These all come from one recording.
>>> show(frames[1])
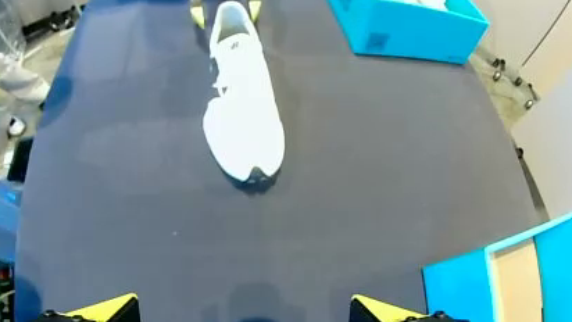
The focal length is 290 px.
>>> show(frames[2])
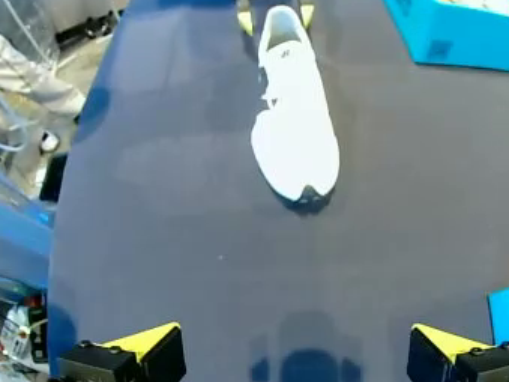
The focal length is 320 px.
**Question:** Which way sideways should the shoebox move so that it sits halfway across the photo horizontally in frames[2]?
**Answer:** Left.

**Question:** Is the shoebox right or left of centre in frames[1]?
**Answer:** Right.

